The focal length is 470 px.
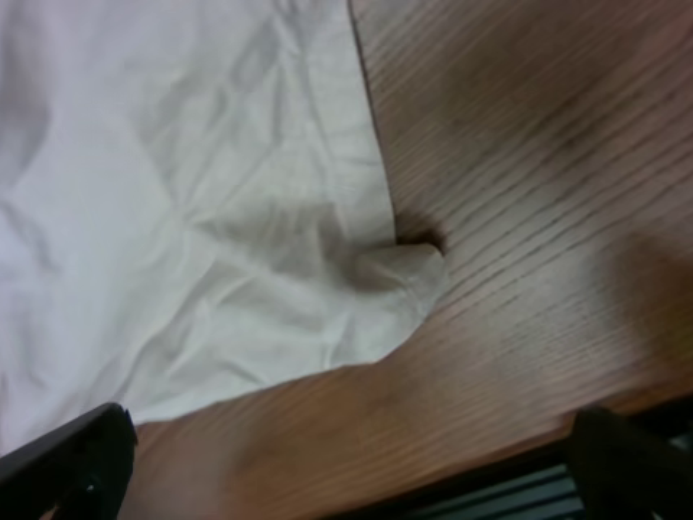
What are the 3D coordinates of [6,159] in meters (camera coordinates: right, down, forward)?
(-0.222, -0.065, 0.304)

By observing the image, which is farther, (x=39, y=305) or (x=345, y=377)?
(x=39, y=305)

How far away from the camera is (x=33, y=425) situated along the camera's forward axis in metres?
0.397

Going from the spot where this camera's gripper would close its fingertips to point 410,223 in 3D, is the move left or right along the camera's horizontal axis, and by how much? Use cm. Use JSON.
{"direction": "right", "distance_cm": 3.6}

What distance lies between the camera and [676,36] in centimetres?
20.1

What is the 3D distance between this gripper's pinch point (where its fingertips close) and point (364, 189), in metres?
0.186

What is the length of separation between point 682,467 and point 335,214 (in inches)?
8.85

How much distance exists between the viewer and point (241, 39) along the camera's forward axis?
9.39 inches

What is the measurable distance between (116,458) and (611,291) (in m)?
0.263

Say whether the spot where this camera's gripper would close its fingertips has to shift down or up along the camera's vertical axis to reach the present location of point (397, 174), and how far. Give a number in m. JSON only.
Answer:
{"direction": "up", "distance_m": 0.082}

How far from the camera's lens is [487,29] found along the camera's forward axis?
21.4 centimetres

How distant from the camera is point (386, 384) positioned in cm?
33.5

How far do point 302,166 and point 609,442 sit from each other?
0.215m

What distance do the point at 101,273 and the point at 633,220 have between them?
13.42 inches

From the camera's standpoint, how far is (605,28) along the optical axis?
205 mm

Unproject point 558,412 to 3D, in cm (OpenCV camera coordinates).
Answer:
(14.4, 10.3, 31.5)

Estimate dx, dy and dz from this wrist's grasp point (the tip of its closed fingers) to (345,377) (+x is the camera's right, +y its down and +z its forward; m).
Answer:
(-0.001, 0.050, 0.244)

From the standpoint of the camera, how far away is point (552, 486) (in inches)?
12.89

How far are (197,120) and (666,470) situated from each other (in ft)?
0.857

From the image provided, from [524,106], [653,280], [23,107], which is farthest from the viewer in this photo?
[23,107]

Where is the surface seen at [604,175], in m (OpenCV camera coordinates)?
(0.131, -0.043, 0.235)

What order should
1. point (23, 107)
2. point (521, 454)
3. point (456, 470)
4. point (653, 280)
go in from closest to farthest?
point (653, 280) < point (23, 107) < point (521, 454) < point (456, 470)

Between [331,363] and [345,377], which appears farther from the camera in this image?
[345,377]

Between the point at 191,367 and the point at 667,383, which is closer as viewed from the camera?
the point at 667,383

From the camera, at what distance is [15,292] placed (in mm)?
364

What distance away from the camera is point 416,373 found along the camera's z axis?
32.3 cm

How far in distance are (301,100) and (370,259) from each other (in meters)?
0.094
